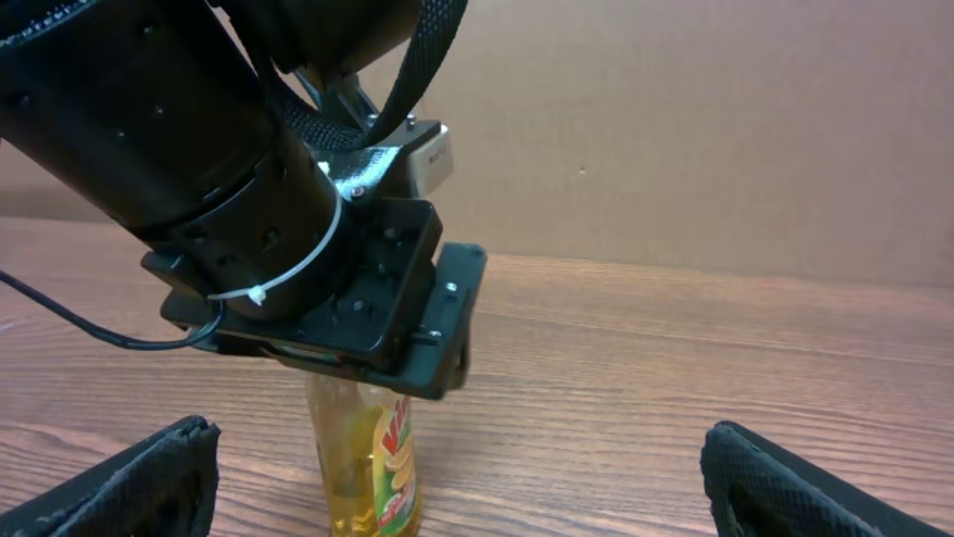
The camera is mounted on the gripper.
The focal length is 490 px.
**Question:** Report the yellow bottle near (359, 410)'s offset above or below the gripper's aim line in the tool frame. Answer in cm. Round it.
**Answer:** 8 centimetres down

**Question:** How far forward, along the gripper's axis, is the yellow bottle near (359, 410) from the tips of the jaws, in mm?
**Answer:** around 103 millimetres

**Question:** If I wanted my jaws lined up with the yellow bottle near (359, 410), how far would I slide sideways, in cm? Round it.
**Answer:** 5 centimetres left

